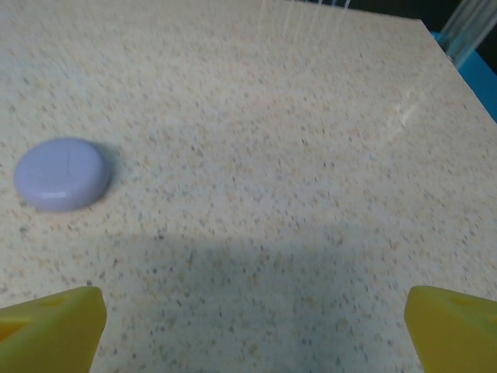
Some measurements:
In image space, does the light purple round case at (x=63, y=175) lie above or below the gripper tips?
above
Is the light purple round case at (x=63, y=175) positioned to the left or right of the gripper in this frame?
left
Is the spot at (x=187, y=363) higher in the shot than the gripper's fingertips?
no
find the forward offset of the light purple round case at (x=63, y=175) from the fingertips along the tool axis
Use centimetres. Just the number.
8.5
